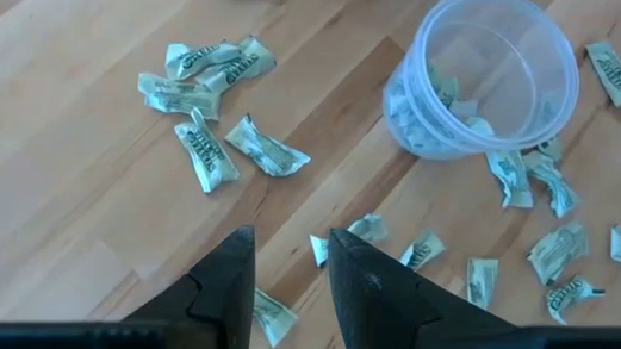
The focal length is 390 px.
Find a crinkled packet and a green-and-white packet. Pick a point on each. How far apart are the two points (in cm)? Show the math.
Crinkled packet: at (212, 163), depth ≈ 28.5 cm
Green-and-white packet: at (172, 98), depth ≈ 29.0 cm
Gap across the image ≈ 5.8 cm
Depth gap = 29.0 - 28.5 = 0.5 cm
Total distance = √(gap across the image² + depth gap²) = √(5.8² + 0.5²) = 5.8 cm
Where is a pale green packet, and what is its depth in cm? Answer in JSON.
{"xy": [604, 58], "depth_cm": 34.7}
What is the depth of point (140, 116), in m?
0.291
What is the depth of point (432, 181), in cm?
30.7
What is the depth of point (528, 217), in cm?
31.0
